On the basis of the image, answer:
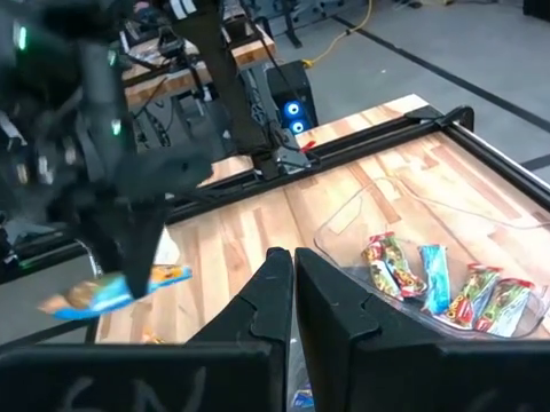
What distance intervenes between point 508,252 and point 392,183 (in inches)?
9.13

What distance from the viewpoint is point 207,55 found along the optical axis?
1.862ft

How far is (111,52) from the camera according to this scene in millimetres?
286

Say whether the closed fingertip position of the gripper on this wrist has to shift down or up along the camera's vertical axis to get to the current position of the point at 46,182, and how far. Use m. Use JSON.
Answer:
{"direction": "up", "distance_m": 0.034}

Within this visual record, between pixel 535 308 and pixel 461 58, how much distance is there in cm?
306.5

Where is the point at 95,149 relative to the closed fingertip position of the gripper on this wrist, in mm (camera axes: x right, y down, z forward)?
(-135, -58, 151)

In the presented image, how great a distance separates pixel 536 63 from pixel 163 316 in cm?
304.8

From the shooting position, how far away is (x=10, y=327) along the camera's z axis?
6.363 feet

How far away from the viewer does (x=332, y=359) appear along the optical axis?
7.2cm

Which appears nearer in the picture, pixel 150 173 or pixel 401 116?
pixel 150 173

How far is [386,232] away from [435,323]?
0.172 metres

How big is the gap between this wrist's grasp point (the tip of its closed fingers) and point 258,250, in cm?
55.4

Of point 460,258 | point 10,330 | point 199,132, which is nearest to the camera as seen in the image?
point 460,258

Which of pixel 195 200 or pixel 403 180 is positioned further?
pixel 195 200

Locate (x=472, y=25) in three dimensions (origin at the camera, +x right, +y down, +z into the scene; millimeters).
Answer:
(1801, -1645, 3418)

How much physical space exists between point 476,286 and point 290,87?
1.815 meters

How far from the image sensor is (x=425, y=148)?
75.8 cm

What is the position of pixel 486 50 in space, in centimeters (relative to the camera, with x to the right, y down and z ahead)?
(166.6, -122.5, 296.3)

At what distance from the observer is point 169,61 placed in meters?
1.728

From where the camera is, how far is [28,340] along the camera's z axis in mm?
1845

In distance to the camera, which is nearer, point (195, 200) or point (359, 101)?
point (195, 200)

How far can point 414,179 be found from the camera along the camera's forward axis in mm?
693

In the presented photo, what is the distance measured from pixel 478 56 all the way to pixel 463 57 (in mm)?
104

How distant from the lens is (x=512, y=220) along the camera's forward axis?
1.847ft

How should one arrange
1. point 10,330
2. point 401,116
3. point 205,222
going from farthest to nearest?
point 10,330, point 401,116, point 205,222

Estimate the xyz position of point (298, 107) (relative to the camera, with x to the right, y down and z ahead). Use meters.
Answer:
(0.135, -0.572, 2.159)

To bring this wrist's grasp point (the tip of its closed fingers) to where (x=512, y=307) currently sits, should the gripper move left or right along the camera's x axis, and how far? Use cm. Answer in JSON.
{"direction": "right", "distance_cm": 27.1}
